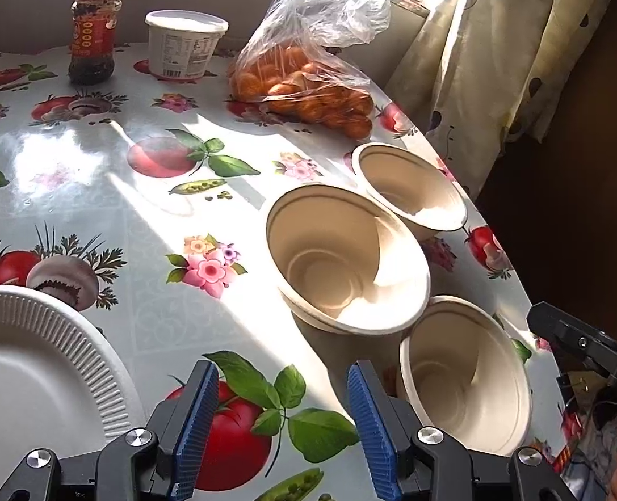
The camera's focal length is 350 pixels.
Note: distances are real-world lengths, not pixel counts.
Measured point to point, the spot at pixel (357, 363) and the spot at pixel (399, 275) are 165 millimetres apart.
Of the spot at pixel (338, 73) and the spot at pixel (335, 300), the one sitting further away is the spot at pixel (338, 73).
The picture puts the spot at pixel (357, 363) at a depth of 113 millimetres.
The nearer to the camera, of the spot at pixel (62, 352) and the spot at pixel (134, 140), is the spot at pixel (62, 352).
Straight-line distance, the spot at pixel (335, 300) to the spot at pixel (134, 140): 250 millimetres.
